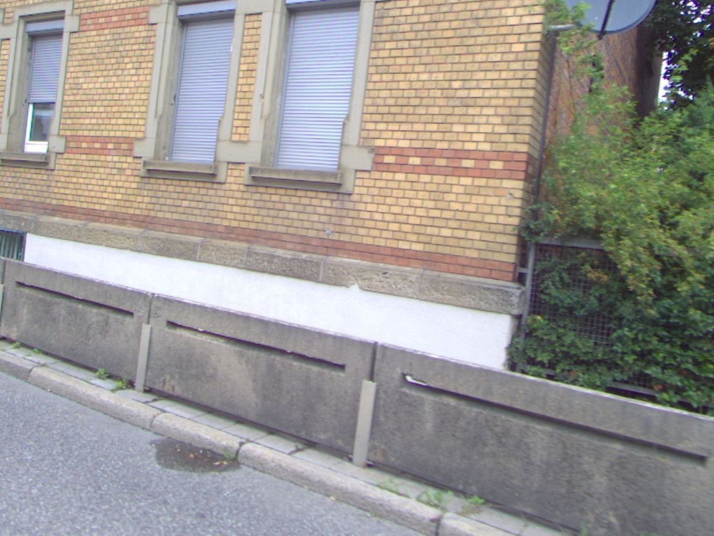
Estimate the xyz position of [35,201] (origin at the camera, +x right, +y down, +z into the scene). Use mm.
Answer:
(-4581, -917, 8782)

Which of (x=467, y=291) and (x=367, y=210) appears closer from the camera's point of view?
(x=467, y=291)

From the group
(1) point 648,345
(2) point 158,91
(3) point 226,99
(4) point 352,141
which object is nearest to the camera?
(1) point 648,345

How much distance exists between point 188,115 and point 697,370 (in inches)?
236

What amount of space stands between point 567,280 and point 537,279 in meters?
0.33

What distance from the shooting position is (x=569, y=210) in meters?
5.91

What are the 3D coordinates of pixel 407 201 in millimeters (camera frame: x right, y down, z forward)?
(477, -606, 5994)

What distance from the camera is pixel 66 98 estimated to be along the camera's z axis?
27.8 ft

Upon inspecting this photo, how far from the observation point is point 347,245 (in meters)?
6.30

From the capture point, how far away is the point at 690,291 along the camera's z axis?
476 cm

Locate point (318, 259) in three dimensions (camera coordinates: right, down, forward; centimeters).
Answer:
(-39, -9, 641)

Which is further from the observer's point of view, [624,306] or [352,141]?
[352,141]

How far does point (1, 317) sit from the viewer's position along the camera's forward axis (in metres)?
6.20

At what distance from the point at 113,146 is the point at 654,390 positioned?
6.70 m

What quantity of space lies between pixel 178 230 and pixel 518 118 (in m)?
4.10

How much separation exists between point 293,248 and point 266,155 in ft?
3.53

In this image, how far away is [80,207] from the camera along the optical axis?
829 cm

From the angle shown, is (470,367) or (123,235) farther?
(123,235)

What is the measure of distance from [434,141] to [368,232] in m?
1.06

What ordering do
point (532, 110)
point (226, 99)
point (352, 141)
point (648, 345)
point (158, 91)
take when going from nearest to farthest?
1. point (648, 345)
2. point (532, 110)
3. point (352, 141)
4. point (226, 99)
5. point (158, 91)

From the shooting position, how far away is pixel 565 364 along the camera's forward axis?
17.6 ft

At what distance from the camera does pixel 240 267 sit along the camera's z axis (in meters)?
6.81

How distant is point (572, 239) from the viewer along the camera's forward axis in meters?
5.40
